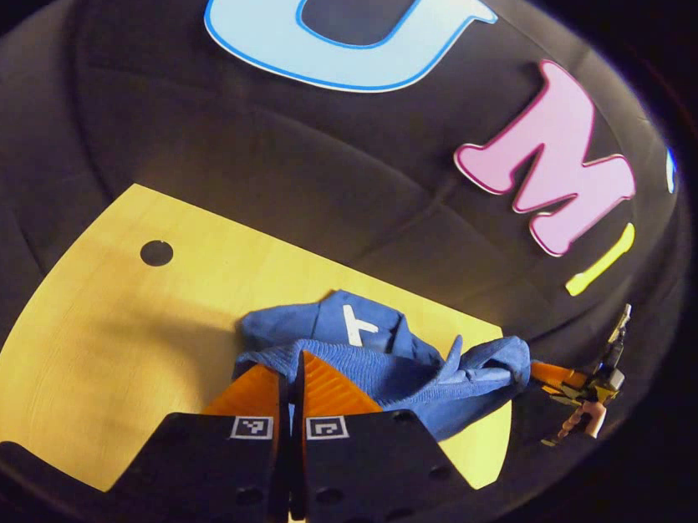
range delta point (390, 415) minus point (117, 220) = -28 cm.
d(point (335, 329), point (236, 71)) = 47 cm.
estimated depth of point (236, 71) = 22 cm.
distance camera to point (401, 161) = 35 cm.
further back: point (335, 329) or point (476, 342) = Point (476, 342).
